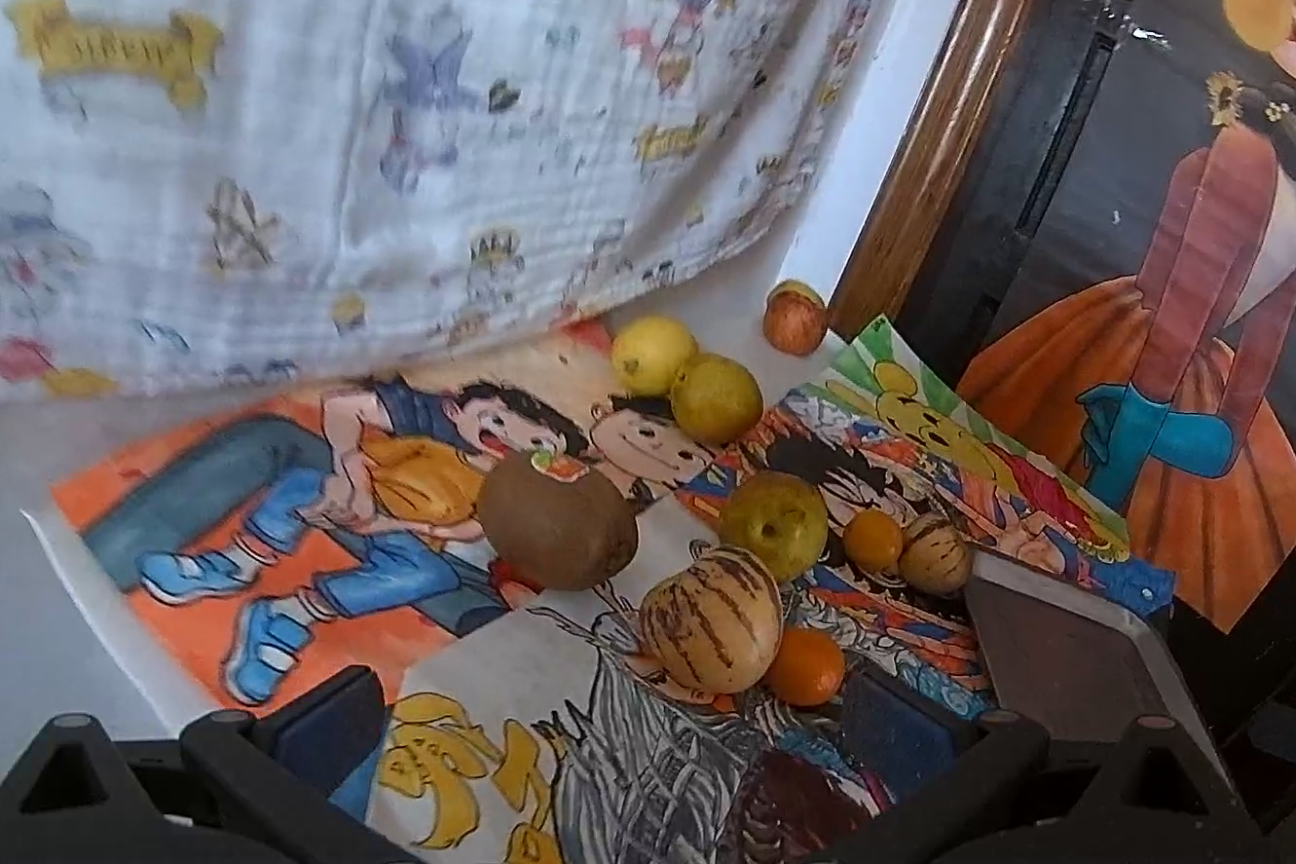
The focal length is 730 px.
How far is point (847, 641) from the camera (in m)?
0.32
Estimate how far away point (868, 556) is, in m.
0.38
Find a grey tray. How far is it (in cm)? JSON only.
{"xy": [1086, 660], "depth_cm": 37.7}
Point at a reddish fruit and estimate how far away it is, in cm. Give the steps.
Location: (796, 316)
Opposite edges: (764, 310), (828, 326)
Span in pixels = √((828 − 764)² + (326 − 310)²) = 66 px
True span ≈ 6.4 cm
Distance = focal length × true span ÷ span in pixels = 730 × 6.4 ÷ 66 = 70.8 cm
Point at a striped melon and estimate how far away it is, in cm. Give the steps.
Location: (710, 620)
Opposite edges: (665, 673), (770, 572)
Span in pixels = √((770 − 665)² + (673 − 572)²) = 146 px
True span ≈ 5.2 cm
Distance = focal length × true span ÷ span in pixels = 730 × 5.2 ÷ 146 = 26.0 cm
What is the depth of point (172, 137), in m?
0.17
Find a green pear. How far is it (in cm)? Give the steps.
Location: (776, 522)
Opposite edges: (733, 491), (822, 551)
Span in pixels = √((822 − 733)² + (551 − 491)²) = 107 px
True span ≈ 4.9 cm
Distance = focal length × true span ÷ span in pixels = 730 × 4.9 ÷ 107 = 33.4 cm
